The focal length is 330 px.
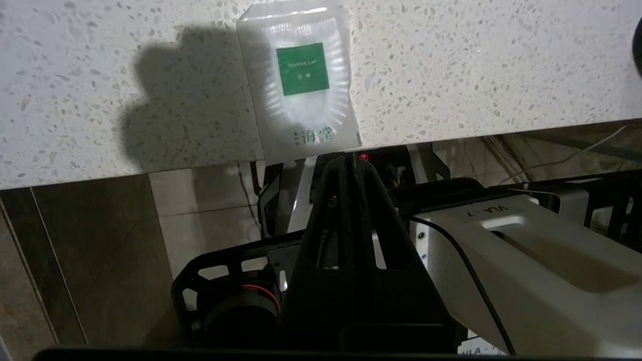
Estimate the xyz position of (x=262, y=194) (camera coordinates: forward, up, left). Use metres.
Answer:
(0.986, -0.029, 0.175)

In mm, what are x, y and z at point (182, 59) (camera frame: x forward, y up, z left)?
(194, 75, 82)

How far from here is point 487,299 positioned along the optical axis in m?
0.348

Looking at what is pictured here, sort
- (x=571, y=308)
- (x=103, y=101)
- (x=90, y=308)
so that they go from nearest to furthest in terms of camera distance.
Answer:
(x=103, y=101) → (x=571, y=308) → (x=90, y=308)

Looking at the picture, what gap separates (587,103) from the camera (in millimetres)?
272

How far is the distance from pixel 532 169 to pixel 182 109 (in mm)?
1532

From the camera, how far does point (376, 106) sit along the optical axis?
23.2 centimetres

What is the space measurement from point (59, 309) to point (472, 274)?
2.055 ft

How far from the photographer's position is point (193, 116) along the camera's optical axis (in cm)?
20.6

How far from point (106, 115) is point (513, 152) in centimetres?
146.2

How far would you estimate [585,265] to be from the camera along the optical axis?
0.342m

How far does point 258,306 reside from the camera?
1.174 feet

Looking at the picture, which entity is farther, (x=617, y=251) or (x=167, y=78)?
(x=617, y=251)

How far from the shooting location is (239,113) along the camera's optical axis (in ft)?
0.695

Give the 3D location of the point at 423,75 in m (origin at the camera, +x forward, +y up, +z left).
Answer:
(0.233, 0.078, -0.074)

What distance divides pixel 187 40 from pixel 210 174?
3.150 ft

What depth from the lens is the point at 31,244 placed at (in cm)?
48.5

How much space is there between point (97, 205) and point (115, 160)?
23.71 inches

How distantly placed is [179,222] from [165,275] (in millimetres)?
180

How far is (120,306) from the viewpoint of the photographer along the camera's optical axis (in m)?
0.739

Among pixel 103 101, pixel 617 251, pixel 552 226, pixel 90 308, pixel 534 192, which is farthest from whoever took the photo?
pixel 90 308

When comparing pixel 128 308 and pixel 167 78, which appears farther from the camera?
pixel 128 308

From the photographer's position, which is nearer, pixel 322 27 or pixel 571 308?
pixel 322 27
